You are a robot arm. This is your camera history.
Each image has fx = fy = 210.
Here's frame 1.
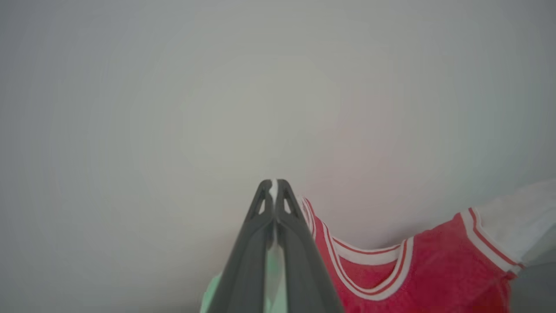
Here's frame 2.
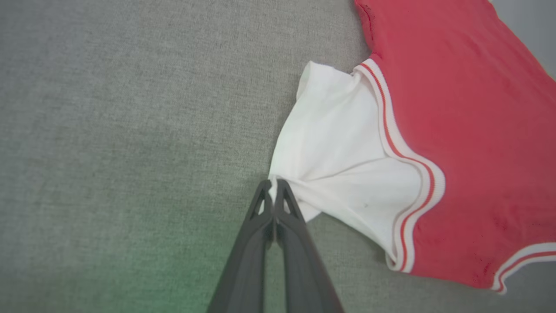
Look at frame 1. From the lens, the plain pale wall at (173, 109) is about 18.0 centimeters away.
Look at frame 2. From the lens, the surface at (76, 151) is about 10.4 centimeters away.
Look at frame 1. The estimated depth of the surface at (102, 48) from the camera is 15.2 centimeters.
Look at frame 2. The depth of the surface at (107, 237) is 9.9 centimeters.
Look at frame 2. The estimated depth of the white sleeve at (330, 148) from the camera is 13.5 centimeters.
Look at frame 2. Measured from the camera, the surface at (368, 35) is 18.0 centimeters away.
